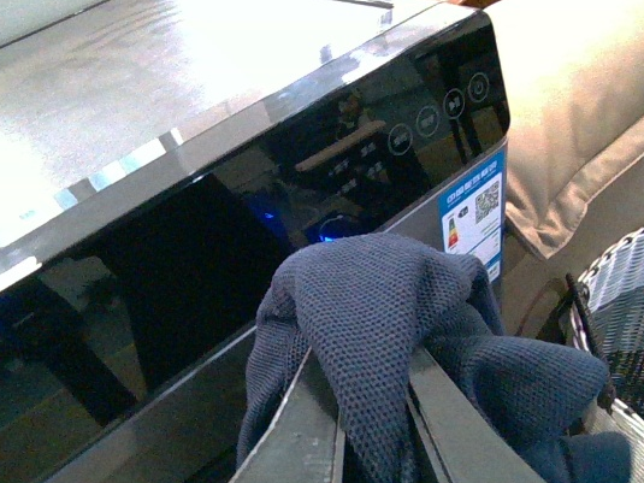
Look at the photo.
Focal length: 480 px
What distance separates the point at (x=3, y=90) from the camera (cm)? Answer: 42.2 cm, roughly.
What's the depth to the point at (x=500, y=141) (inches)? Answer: That's 12.7 in.
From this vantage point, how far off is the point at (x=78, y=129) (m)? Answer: Estimated at 0.301 m.
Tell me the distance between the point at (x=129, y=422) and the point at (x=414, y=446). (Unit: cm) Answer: About 21.4 cm apart.
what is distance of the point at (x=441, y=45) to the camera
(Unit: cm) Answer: It's roughly 27.3 cm from the lens.
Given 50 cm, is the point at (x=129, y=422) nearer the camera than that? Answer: Yes.
